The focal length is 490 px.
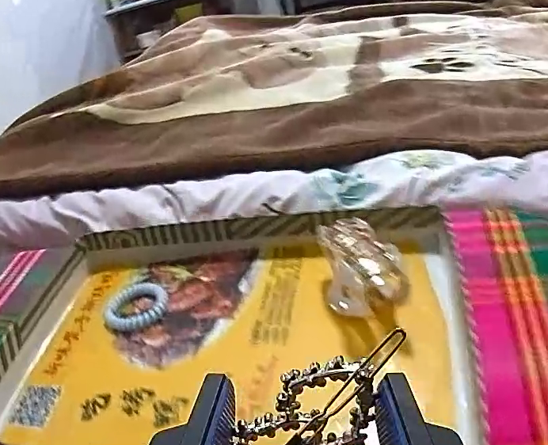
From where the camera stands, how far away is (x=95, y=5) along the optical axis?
2.278 meters

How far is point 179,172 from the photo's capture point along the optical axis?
0.709 metres

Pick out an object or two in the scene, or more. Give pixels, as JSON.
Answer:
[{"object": "rhinestone hair clip", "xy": [305, 424]}]

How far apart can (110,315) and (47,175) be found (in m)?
0.485

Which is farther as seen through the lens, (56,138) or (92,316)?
(56,138)

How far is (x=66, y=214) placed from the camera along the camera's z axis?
2.247ft

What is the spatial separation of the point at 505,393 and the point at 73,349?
308 millimetres

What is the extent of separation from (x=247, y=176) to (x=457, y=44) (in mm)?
807

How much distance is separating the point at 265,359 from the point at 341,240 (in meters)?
0.092

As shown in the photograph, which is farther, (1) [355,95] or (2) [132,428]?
(1) [355,95]

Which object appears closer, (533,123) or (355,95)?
(533,123)

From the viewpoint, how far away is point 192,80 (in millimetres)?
992

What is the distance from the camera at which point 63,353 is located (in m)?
0.346

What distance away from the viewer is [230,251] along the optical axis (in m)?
0.417

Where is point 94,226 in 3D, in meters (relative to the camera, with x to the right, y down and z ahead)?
(-0.259, 0.002, 0.672)

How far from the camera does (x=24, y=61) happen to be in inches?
70.83

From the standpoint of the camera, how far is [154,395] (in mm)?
293

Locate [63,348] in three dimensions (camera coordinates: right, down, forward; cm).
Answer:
(-16.8, 9.7, 35.2)
